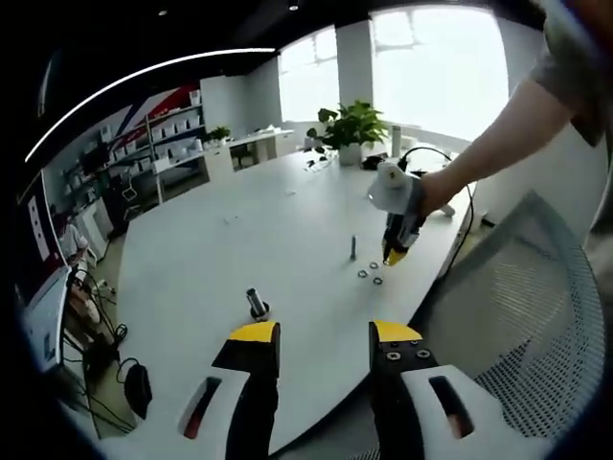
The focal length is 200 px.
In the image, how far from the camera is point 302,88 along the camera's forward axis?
3.294m

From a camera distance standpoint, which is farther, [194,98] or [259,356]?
[194,98]

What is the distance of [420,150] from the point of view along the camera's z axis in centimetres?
141.9

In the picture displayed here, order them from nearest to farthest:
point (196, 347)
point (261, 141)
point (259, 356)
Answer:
point (259, 356), point (196, 347), point (261, 141)

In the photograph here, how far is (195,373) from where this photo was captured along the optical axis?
0.730 ft

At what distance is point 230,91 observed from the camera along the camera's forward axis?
4.235 m

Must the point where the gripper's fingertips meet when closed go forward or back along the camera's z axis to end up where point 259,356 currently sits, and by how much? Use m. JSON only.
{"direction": "back", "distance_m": 0.052}

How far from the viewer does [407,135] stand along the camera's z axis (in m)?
2.265

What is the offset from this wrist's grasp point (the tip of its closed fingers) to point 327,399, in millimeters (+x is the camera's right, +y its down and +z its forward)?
(9, 173, 82)

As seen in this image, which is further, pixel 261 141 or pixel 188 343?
pixel 261 141

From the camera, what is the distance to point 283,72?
3.401m

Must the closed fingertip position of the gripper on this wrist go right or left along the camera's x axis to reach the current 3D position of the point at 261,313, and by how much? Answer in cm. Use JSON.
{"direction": "left", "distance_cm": 9.9}

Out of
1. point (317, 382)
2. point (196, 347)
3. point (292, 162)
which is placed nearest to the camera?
point (317, 382)

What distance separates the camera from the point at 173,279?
403mm

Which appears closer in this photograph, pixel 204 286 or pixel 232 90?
pixel 204 286

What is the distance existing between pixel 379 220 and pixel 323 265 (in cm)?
23.8

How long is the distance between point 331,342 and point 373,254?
0.753 feet

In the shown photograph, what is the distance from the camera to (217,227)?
0.598 meters

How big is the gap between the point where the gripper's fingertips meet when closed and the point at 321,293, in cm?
25.1

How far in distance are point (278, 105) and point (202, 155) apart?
246.0cm

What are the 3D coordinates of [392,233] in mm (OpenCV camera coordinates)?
(131, 0, 364)

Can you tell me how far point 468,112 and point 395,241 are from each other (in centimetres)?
241.1

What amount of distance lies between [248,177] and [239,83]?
555.2cm

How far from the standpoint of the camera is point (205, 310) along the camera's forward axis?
1.098 feet

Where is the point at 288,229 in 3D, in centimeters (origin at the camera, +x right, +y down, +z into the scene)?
(-9.3, -1.0, 55.9)

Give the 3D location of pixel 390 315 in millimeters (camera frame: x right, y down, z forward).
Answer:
(116, 141, 314)

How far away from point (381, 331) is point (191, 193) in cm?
116.3
